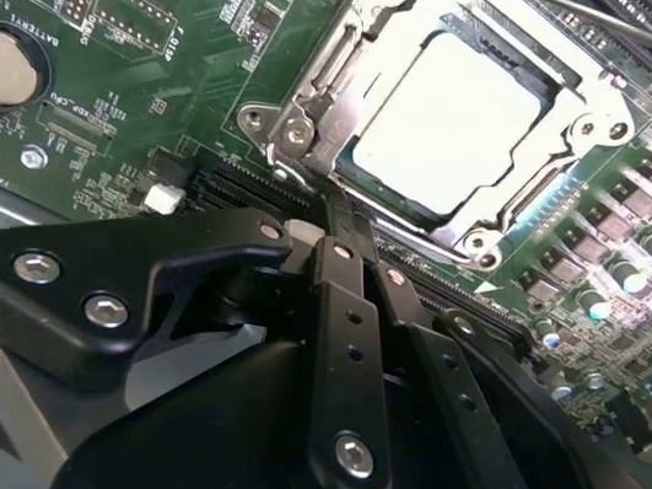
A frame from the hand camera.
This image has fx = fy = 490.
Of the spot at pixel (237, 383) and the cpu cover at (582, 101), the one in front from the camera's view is the spot at pixel (237, 383).
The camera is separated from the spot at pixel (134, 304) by 7 cm.
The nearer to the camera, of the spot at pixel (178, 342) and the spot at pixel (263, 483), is the spot at pixel (263, 483).
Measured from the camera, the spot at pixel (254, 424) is 7 cm away.
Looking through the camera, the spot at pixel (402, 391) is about 9 cm away.
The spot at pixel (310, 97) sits 14 cm from the camera.
